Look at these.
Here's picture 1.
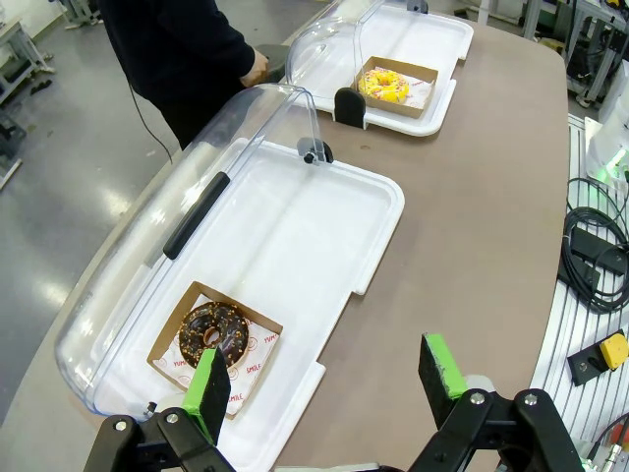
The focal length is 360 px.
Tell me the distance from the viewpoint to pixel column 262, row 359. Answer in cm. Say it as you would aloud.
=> Forty-two centimetres
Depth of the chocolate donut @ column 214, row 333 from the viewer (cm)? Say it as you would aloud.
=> Forty-two centimetres
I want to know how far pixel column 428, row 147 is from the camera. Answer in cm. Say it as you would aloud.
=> Fifty-six centimetres
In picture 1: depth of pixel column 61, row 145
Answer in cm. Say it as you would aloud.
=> Two hundred nineteen centimetres
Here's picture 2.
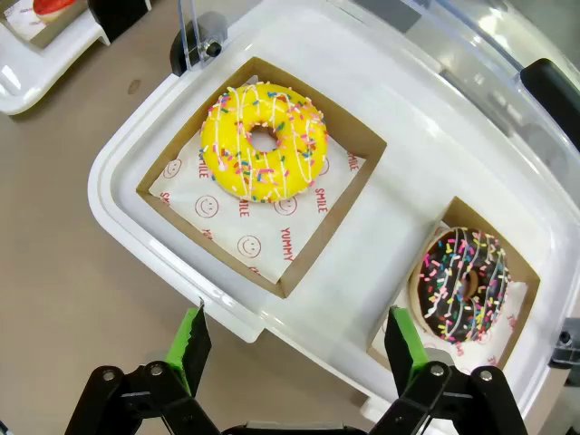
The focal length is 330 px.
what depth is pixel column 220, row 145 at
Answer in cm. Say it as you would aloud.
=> Twenty-two centimetres
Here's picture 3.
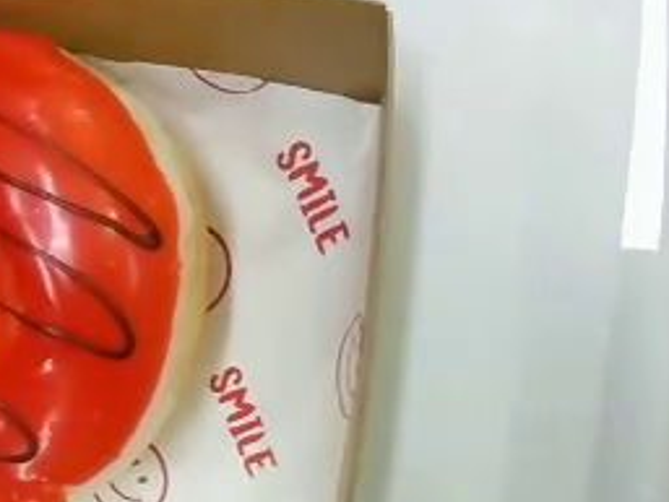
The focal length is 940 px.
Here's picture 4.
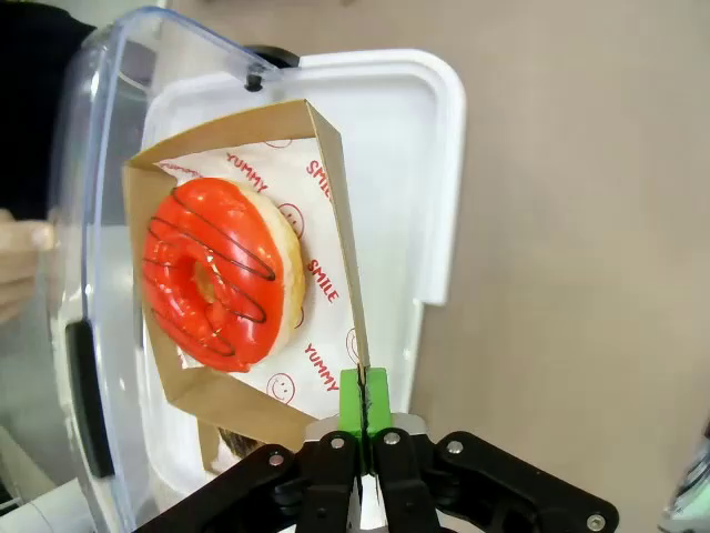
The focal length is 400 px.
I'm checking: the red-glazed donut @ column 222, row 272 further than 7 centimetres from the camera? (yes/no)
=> Yes
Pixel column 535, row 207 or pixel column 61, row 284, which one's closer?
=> Pixel column 61, row 284
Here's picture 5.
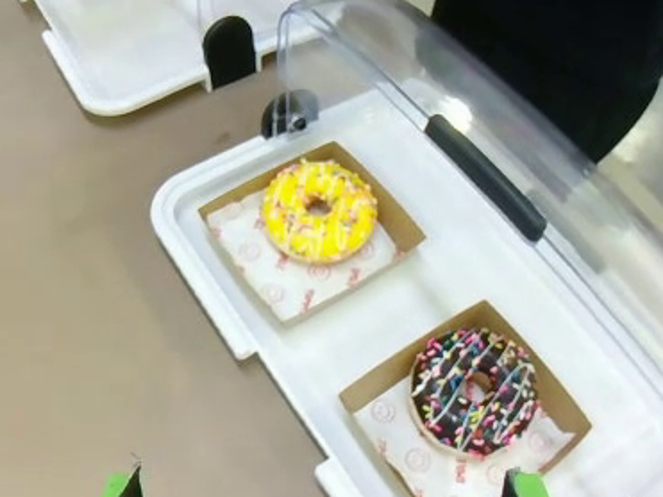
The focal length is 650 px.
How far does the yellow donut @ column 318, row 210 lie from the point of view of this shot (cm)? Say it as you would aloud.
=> Fifty-three centimetres
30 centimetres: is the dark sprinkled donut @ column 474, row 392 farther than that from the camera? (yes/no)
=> Yes
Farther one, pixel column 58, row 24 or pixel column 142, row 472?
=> Pixel column 58, row 24
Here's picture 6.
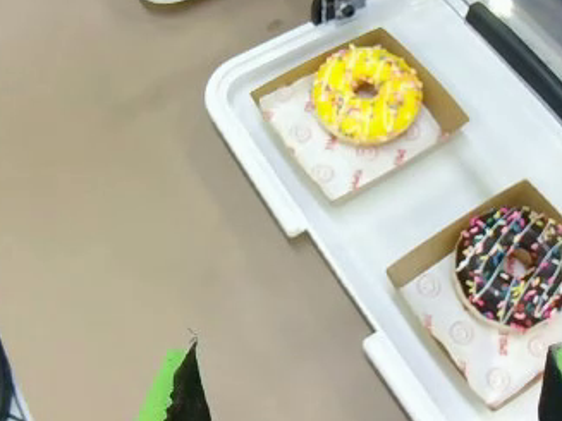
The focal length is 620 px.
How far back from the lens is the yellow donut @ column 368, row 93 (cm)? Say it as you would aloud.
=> Fifty-two centimetres
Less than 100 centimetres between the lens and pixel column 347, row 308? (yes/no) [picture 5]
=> Yes
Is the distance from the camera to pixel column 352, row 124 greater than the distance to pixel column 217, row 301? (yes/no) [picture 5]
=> Yes
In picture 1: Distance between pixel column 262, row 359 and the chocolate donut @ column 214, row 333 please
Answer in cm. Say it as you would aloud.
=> Seven centimetres
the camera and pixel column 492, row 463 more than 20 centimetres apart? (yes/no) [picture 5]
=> Yes
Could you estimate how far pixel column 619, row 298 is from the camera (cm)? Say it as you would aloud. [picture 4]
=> Twenty-five centimetres
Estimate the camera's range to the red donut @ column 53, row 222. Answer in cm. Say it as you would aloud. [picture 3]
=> Fourteen centimetres
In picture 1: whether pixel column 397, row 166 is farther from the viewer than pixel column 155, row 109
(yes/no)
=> No
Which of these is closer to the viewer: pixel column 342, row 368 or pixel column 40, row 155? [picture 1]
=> Pixel column 342, row 368
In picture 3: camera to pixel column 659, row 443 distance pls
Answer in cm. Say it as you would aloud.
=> Fifteen centimetres
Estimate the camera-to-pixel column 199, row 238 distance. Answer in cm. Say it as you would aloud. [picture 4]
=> Sixteen centimetres
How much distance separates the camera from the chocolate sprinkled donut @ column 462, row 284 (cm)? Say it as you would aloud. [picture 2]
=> Twenty-two centimetres
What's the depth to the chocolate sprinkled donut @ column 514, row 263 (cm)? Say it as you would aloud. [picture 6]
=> Forty-three centimetres
